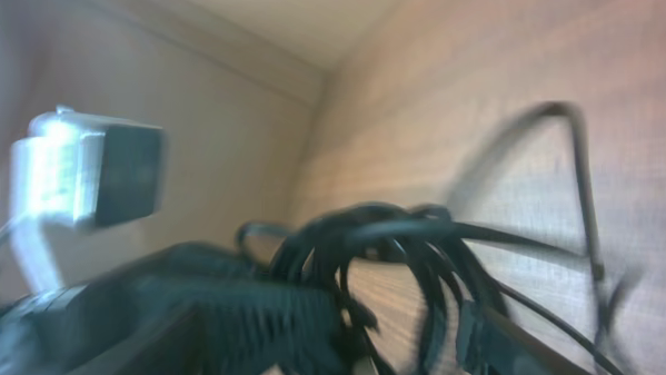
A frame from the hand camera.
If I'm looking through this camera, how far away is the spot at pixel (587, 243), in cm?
24.5 cm
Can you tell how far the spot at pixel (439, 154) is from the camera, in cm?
42.9 cm
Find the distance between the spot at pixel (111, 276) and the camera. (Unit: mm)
129 mm
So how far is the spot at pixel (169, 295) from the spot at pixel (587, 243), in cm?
26.2 cm
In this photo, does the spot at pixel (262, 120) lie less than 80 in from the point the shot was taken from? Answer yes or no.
yes
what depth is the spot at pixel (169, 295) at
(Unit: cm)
13.1 cm
